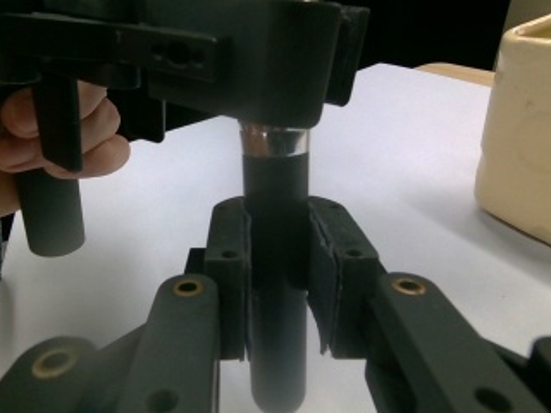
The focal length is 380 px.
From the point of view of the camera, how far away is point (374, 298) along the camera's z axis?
2.80 inches

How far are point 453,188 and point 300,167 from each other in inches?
9.15

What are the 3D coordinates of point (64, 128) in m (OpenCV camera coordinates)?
(-0.059, -0.022, 0.099)

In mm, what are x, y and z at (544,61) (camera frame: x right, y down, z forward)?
(122, -66, 180)

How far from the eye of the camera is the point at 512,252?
0.223 metres

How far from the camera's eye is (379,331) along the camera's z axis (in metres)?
0.068

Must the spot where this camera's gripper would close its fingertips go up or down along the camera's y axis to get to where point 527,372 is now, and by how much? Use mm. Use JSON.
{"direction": "down", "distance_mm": 19}

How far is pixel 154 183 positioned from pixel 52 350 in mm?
308

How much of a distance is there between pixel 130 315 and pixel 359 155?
229 mm

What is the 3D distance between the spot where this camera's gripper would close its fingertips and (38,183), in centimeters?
9.9

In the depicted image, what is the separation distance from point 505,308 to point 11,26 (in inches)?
8.75

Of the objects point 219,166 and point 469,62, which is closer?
point 219,166

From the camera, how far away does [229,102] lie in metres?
0.069

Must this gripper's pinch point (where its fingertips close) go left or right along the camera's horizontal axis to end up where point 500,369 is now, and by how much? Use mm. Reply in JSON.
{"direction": "right", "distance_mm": 31}

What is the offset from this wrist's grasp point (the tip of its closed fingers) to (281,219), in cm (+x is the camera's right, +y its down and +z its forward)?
(0.3, -0.4, -2.9)

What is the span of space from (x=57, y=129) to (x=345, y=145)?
11.41 inches

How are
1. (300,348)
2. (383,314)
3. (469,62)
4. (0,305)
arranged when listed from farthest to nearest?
(469,62) > (0,305) > (300,348) > (383,314)

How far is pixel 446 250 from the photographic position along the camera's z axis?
229 millimetres

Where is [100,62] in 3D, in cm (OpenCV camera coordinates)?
(-3.9, -3.2, 8.0)

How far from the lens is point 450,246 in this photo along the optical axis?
0.232 m

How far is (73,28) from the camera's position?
0.073 metres

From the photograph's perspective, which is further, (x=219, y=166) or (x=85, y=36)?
(x=219, y=166)

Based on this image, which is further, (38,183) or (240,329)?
(38,183)

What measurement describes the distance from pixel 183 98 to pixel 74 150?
4.3 centimetres

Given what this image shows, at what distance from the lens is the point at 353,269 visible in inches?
2.84

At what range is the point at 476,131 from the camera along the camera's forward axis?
345mm

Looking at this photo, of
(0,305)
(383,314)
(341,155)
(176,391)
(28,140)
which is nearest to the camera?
(176,391)
